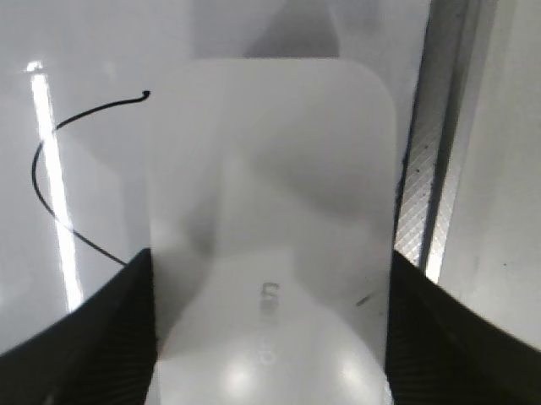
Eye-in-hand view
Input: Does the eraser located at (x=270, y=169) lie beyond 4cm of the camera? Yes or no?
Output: Yes
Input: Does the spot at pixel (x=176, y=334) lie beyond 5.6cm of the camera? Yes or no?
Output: Yes
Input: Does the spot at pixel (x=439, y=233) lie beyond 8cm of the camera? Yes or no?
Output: Yes
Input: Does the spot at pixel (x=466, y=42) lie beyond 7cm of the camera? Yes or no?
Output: Yes
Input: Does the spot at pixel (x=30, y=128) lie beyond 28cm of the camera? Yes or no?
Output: No
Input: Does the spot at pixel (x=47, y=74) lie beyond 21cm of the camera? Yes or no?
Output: No
